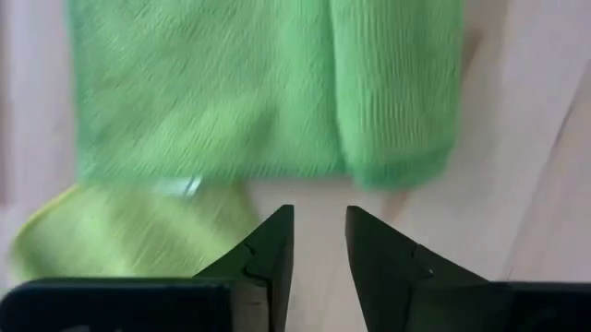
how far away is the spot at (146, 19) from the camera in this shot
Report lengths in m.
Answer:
0.128 m
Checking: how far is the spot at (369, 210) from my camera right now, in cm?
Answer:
15.1 cm
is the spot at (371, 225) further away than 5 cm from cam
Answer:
yep
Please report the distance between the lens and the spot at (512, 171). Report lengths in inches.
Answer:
5.8 in
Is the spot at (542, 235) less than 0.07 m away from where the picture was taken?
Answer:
nope
